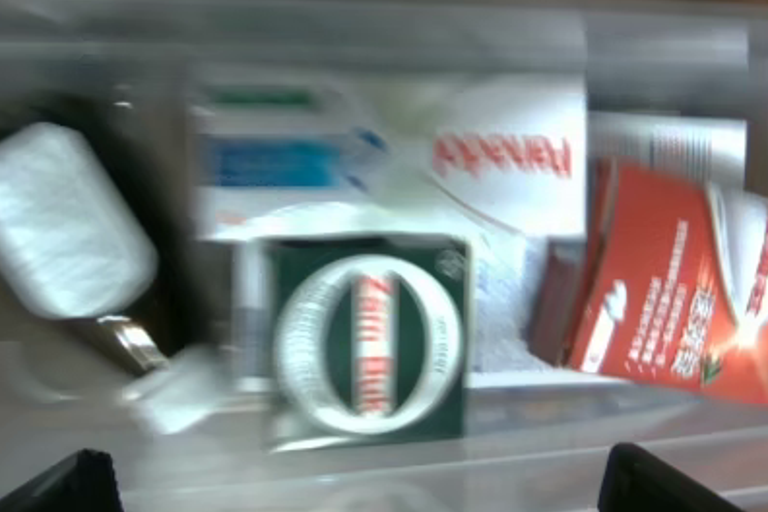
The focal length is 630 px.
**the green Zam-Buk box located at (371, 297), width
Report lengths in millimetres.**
64 millimetres, roughly.

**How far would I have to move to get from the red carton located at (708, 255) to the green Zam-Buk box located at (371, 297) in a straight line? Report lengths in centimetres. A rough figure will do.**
approx 11 centimetres

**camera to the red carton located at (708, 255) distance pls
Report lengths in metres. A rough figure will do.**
The camera is 0.20 metres from the red carton located at (708, 255).

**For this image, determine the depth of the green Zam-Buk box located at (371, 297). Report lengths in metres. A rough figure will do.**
Around 0.19 metres.

